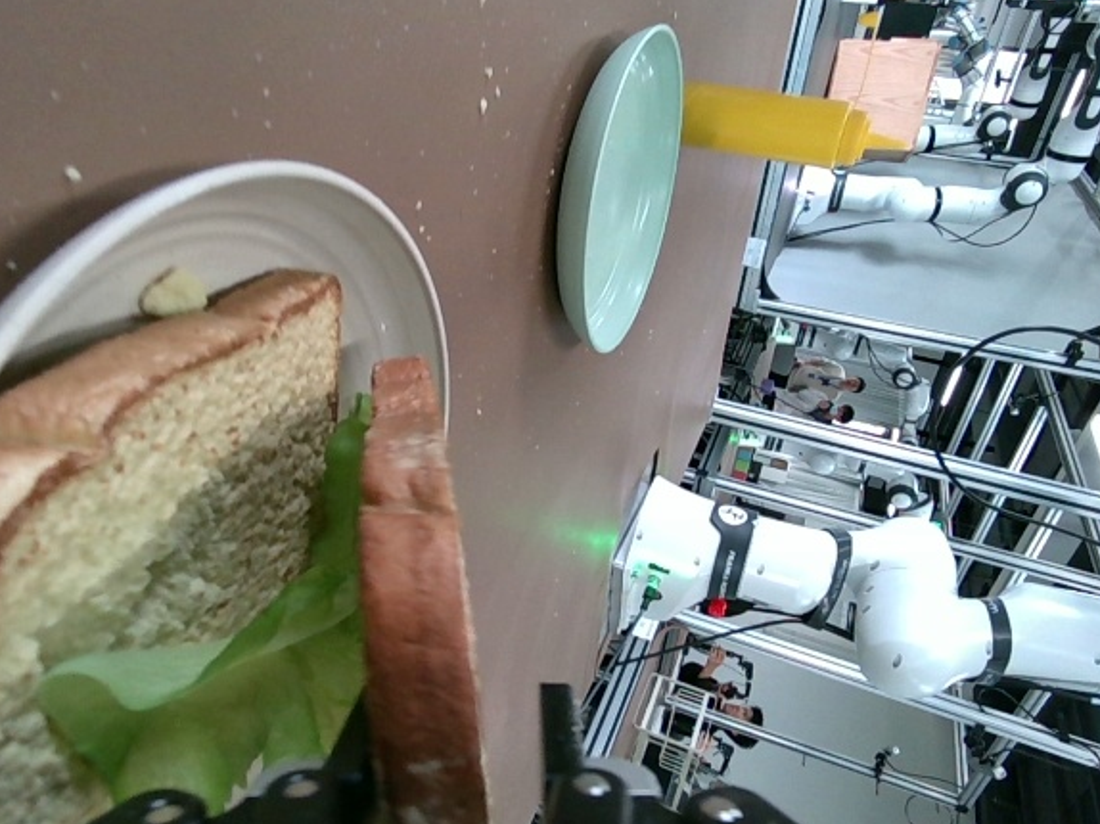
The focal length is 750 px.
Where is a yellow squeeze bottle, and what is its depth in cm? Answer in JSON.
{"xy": [748, 121], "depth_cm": 54.0}
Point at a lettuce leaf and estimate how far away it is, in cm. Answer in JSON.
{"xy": [183, 715], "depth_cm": 16.6}
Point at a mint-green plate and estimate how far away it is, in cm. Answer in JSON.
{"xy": [616, 192], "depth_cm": 49.4}
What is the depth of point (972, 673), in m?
0.815
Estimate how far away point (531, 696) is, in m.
0.683
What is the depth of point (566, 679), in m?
0.830
